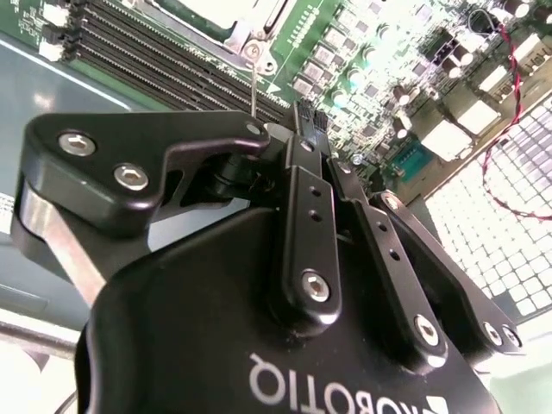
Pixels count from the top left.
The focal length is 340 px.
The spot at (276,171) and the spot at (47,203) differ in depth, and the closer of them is the spot at (47,203).
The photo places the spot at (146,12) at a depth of 17.9 centimetres.
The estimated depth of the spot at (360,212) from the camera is 11.0 centimetres.
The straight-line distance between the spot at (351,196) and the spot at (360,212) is 1.4 centimetres.
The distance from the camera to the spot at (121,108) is 20.6 centimetres.
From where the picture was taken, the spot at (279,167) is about 12.2 centimetres away.
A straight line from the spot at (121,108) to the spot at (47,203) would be 15.1 centimetres long.
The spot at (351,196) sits 12.2 centimetres from the camera.
